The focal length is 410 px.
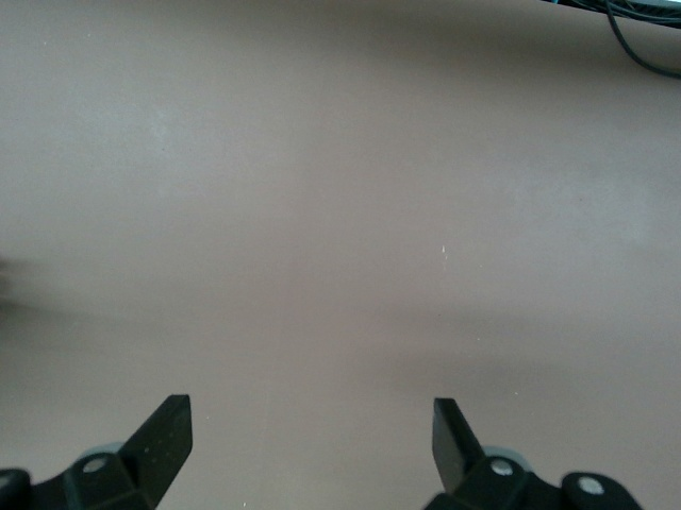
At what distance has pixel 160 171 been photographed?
54.4 cm

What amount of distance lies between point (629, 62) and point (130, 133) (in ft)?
2.21

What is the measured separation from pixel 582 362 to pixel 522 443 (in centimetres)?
14.7

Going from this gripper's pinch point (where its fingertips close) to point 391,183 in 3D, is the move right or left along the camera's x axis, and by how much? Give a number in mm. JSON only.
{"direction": "right", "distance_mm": 75}

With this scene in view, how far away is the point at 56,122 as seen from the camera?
1.750 feet

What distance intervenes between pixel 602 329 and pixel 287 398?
462 millimetres

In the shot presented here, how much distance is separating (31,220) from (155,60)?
10.67 inches

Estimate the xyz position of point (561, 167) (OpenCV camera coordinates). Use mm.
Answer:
(299, -123, 561)

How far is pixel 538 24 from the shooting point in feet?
1.77

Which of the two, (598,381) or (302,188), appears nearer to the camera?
(302,188)

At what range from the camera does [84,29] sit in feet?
1.72

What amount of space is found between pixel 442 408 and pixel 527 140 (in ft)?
1.69

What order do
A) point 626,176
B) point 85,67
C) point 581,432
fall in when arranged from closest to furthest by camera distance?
point 85,67
point 626,176
point 581,432

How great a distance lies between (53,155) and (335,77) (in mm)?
386

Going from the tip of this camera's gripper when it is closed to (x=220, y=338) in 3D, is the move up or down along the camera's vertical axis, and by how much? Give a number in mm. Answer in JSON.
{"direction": "down", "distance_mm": 54}

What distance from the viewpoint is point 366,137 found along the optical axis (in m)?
0.55

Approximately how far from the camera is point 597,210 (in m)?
0.57

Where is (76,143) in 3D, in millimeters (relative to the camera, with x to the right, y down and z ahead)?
(-352, -149, 537)

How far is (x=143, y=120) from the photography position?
53.7cm

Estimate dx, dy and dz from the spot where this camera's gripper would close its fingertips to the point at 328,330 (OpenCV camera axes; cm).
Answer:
(-1.0, 4.4, 41.0)

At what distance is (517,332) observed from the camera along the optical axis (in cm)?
58.3

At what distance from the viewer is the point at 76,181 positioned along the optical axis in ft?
1.78

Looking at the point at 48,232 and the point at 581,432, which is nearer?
the point at 48,232

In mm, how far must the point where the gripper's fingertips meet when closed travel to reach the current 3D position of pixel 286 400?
448

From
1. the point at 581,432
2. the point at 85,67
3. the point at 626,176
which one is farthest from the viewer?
the point at 581,432

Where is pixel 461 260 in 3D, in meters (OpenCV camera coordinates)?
(0.163, 0.006, 0.570)
